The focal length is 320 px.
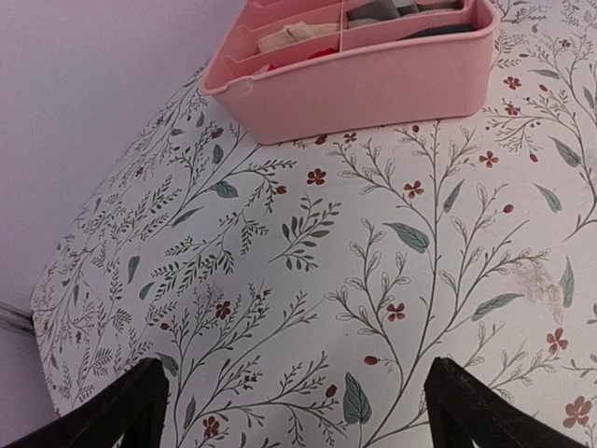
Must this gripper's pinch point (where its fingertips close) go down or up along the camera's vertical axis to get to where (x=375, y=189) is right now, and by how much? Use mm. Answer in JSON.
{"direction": "up", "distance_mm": 74}

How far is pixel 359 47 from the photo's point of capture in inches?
9.10

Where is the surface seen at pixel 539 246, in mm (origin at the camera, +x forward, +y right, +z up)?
(159, 153, -17)

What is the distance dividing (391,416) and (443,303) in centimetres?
7.4

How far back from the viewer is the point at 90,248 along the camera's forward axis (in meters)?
0.354

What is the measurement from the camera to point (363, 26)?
220 mm

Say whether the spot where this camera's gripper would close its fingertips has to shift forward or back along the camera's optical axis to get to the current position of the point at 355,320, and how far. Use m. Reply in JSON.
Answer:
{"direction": "forward", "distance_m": 0.096}

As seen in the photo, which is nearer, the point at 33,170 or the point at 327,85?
the point at 327,85

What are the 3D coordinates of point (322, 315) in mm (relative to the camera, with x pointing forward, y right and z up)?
(200, 17, -62)

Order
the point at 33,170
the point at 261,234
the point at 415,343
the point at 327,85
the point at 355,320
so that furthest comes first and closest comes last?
the point at 33,170, the point at 261,234, the point at 327,85, the point at 355,320, the point at 415,343

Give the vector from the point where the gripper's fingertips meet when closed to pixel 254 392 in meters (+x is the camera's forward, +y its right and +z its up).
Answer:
(0.098, -0.028, -0.065)

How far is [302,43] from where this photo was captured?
241 millimetres

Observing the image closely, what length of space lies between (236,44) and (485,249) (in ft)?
0.945

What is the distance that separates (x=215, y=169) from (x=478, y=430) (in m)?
0.303

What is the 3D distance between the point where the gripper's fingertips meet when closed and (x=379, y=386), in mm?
97

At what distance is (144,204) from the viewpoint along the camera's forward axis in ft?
1.118

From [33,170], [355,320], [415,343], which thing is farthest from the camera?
[33,170]

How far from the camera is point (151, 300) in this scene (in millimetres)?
268

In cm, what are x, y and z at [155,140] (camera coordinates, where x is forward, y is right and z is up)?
(40.1, -19.4, 10.9)

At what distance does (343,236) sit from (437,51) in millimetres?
141

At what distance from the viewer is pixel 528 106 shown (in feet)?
0.661

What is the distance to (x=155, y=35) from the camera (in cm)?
38.0

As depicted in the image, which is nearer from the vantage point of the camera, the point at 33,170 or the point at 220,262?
the point at 220,262

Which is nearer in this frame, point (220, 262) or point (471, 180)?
point (471, 180)

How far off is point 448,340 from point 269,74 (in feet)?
0.680

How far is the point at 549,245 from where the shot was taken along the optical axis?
0.510 feet

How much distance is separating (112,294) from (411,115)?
337 mm
